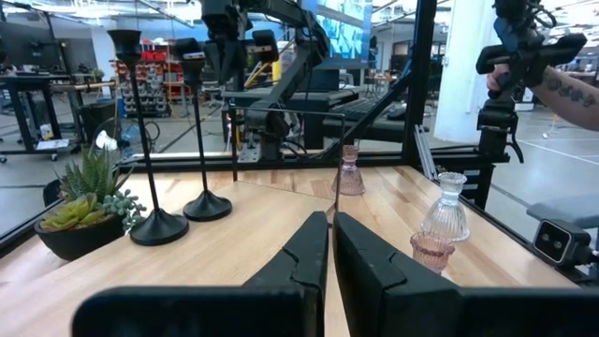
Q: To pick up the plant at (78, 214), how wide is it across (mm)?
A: around 38 mm
